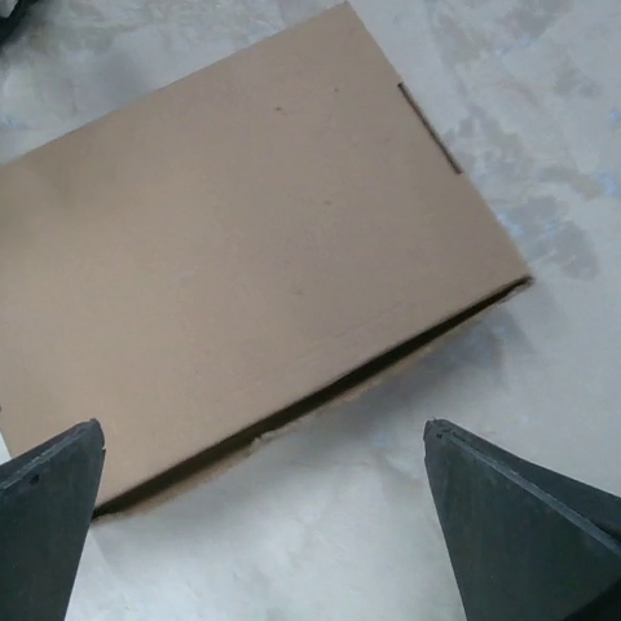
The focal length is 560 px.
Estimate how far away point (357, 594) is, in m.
0.30
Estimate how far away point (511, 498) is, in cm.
9.6
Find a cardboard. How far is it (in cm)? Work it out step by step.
Location: (198, 258)
Endpoints: (142, 99), (292, 410)
Size in pixels = √((292 − 142)² + (410 − 99)²) = 345 px
True size ≈ 18.1 cm
Depth = focal length × true size / size in pixels = 560 × 18.1 / 345 = 29.4 cm
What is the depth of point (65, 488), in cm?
11.9
